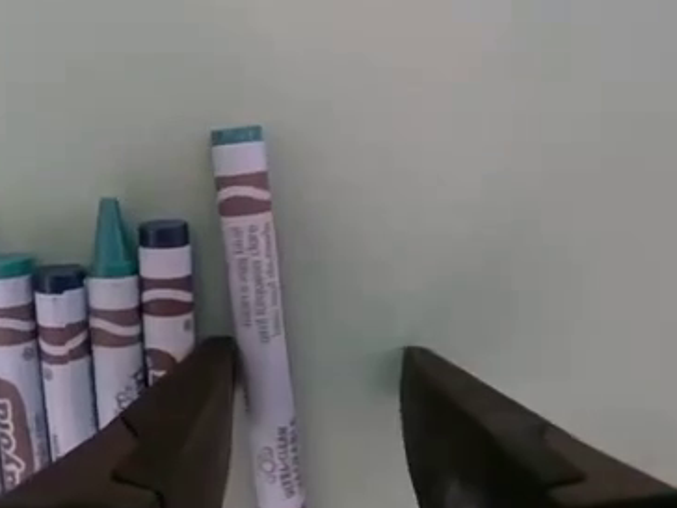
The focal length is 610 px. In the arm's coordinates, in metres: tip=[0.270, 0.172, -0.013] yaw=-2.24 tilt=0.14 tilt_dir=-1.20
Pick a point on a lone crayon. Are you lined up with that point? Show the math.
Lone crayon: pixel (261, 347)
Spot straight below the gripper: (314, 373)
Offset right in the picture ≈ -0.010 m
Offset up in the picture ≈ 0.008 m
Picture right, in the arm's axes = (cos(yaw), sin(yaw)) = (cos(-2.24), sin(-2.24)) = (-0.620, -0.784)
Picture up, in the arm's axes = (-sin(yaw), cos(yaw)) = (0.784, -0.620)
Move = offset right × picture right + offset up × picture up = -0.010 × (-0.620, -0.784) + 0.008 × (0.784, -0.620) = (0.012, 0.003) m
Goal = tip + move = (0.270, 0.172) + (0.012, 0.003) = (0.282, 0.175) m
Length of the move = √(0.012² + 0.003²) = 0.012 m
Lined up (within 0.02 m)? 0.012 < 0.02, so yes
